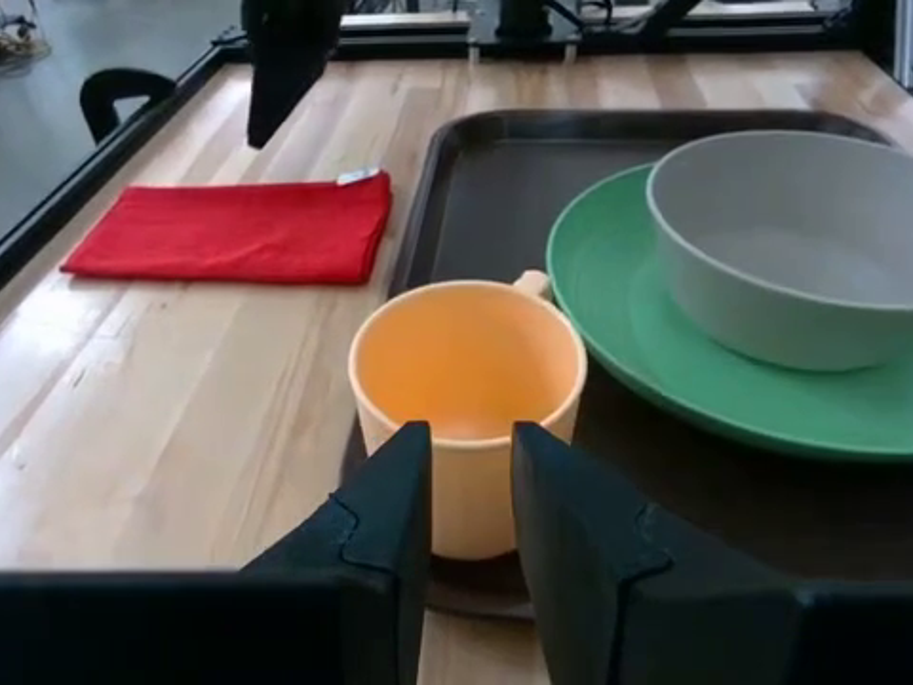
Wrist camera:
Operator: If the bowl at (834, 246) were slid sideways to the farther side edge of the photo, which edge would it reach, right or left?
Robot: left
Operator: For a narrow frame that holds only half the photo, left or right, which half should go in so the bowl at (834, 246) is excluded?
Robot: left
